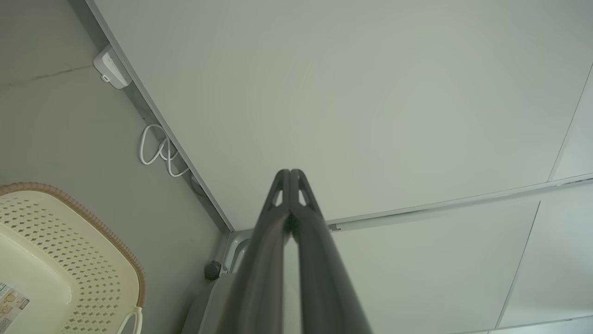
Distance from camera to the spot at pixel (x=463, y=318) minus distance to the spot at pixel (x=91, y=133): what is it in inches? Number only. 29.5
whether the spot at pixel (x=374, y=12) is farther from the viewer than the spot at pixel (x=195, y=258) no
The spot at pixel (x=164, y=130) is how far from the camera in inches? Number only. 30.3
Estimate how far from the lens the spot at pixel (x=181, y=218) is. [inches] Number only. 30.3
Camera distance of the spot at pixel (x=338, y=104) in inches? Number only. 25.1
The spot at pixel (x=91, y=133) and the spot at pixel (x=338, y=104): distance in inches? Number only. 25.0
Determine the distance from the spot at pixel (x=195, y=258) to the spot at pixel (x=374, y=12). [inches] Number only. 36.1
